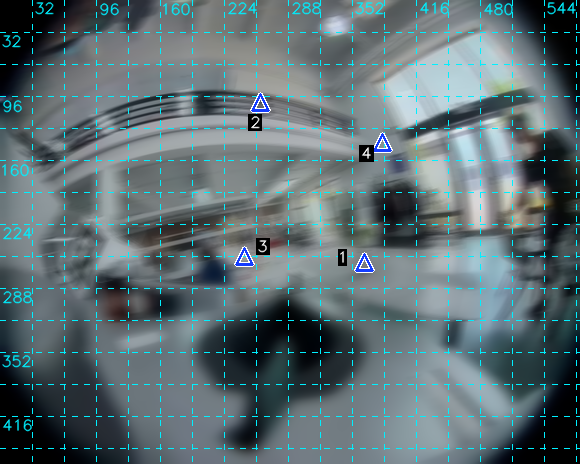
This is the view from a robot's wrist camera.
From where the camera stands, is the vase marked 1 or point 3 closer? the vase marked 1
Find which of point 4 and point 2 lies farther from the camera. point 4
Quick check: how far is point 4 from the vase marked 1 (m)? ~3.79 metres
